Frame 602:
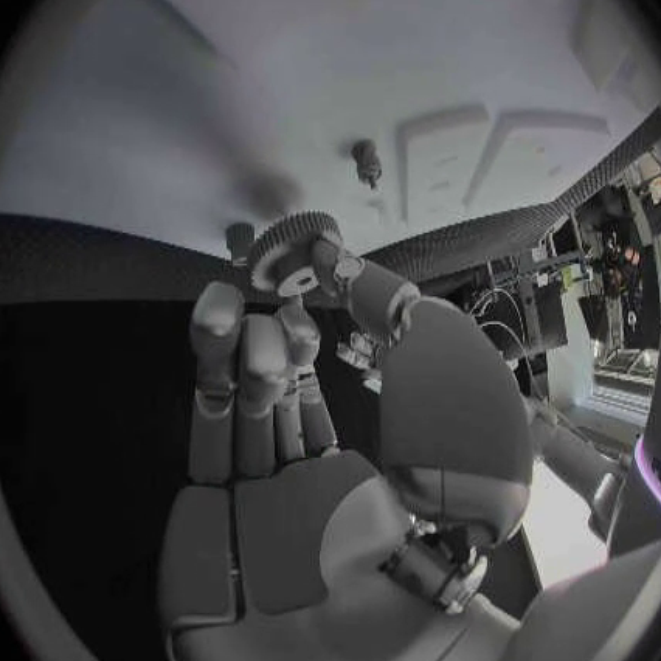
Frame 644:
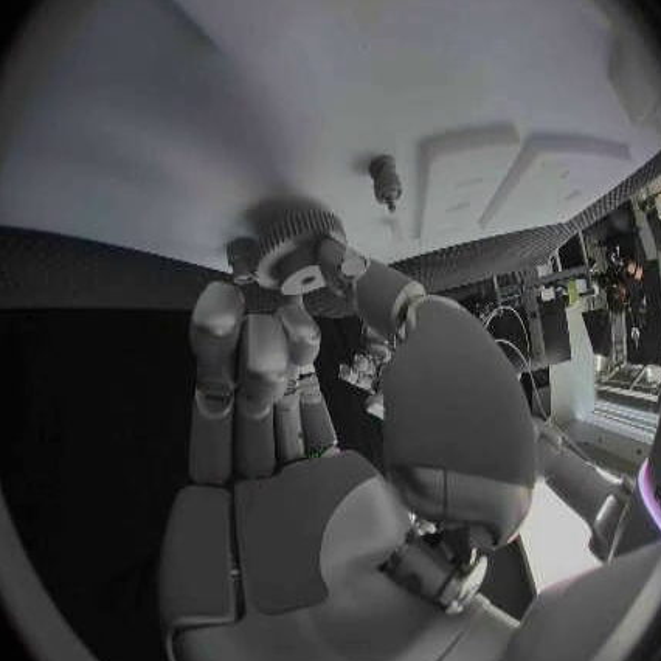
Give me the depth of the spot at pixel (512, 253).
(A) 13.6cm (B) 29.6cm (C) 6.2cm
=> (B) 29.6cm
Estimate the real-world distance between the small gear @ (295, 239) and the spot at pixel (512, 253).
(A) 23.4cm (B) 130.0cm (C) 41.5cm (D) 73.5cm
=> (C) 41.5cm
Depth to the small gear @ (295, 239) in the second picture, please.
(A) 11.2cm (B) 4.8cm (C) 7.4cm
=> (A) 11.2cm
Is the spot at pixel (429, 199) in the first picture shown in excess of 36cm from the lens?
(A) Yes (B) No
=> (B) No
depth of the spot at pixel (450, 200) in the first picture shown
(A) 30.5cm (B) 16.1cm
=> (B) 16.1cm
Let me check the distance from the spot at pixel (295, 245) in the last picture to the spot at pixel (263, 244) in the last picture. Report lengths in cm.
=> 1.9cm
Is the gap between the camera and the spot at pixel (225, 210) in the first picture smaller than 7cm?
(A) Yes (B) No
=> (B) No
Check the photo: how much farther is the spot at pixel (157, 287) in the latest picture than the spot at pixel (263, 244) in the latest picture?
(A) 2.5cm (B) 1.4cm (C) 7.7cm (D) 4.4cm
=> (D) 4.4cm
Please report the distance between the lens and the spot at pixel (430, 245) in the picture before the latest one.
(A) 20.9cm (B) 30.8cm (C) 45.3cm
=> (B) 30.8cm
